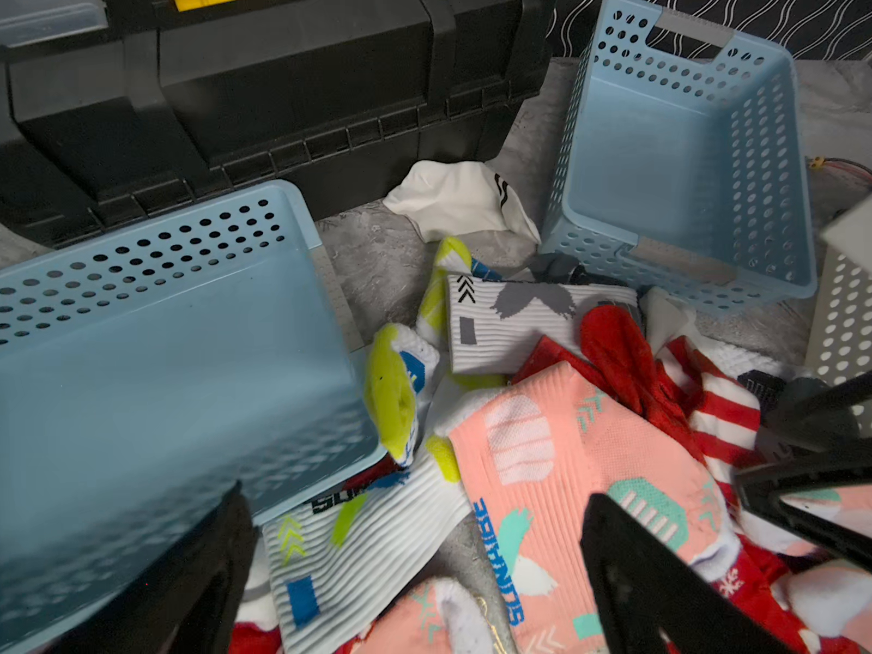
Question: After a 100 mm push forward along its pointing axis, is the end effector still shy of the black toolbox at pixel [109, 126]?
A: No
B: Yes
Answer: B

Question: Before approaching the black toolbox at pixel [109, 126], how far must I move horizontally and vertically to be lined up?
A: 172 mm left / 81 mm up
B: 172 mm left / 81 mm down
C: 172 mm right / 81 mm down
D: 172 mm right / 81 mm up
Answer: A

